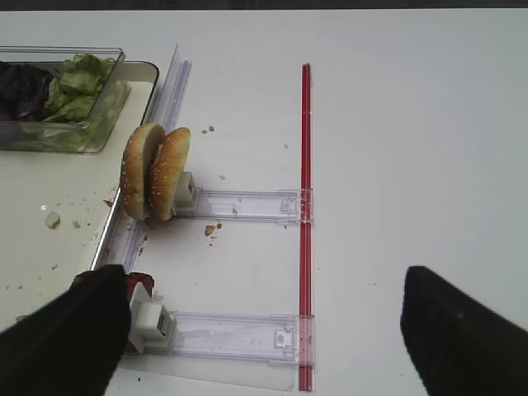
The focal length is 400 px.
The forward offset of the red strip at pixel x=306, y=226 from the gripper's fingertips along the gripper's axis is 24.6 centimetres.
Centering the tool tip on the red strip at pixel x=306, y=226 calls for a sideways translation of 4.0 centimetres to the right.
